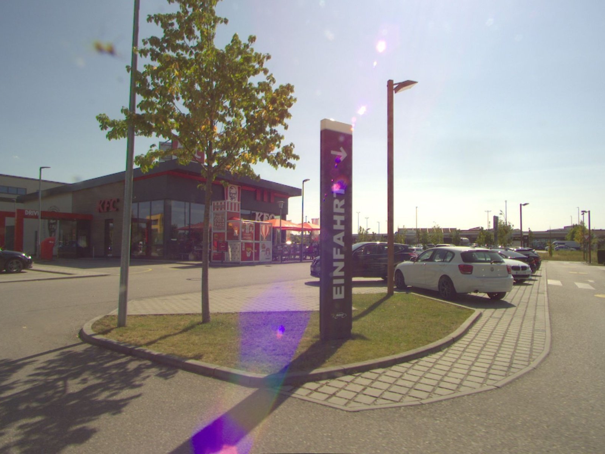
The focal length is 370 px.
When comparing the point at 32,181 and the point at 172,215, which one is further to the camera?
the point at 32,181

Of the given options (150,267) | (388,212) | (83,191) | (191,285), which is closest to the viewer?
(388,212)

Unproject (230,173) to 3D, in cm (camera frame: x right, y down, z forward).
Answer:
(-120, -87, 625)

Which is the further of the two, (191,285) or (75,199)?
(75,199)

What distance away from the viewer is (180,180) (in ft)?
87.2

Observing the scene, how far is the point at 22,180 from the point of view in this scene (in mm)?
50553

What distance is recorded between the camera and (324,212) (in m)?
5.21

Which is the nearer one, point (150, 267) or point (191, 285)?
point (191, 285)

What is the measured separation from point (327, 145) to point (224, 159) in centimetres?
280

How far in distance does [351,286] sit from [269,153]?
2359 millimetres

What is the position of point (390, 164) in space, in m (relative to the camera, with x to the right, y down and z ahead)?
(2.48, -1.70, 10.46)

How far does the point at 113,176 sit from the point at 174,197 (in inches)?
263

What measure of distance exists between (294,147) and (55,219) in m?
31.1

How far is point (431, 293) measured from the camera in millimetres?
11598

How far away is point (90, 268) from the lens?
18641 mm

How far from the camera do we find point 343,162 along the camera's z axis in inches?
213

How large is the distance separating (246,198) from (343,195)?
1089 inches

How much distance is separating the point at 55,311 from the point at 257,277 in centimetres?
926

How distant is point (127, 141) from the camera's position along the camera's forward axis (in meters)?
6.03

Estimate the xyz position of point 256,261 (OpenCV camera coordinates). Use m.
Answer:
(-2.86, 2.12, 23.34)

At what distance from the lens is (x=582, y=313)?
8557 mm

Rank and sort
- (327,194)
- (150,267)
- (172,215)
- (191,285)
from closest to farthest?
(327,194)
(191,285)
(150,267)
(172,215)

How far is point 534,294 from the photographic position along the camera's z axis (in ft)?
39.0
